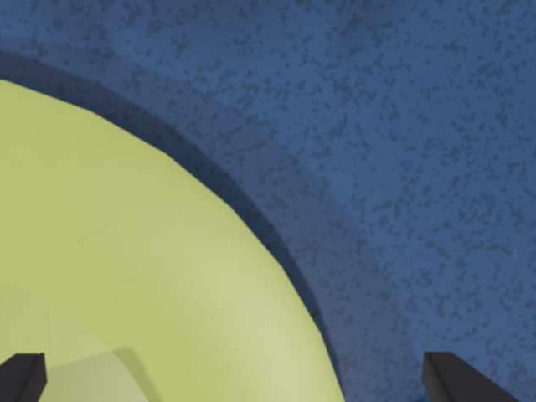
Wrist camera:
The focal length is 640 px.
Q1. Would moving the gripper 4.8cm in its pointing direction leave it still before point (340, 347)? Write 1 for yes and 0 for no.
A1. 1

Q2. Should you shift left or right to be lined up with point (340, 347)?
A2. Right, as far as I can tell.

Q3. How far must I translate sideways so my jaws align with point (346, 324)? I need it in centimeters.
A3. Just about 3.5cm to the right.

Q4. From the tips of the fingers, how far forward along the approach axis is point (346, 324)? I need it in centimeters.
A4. Point (346, 324): 9.5cm.

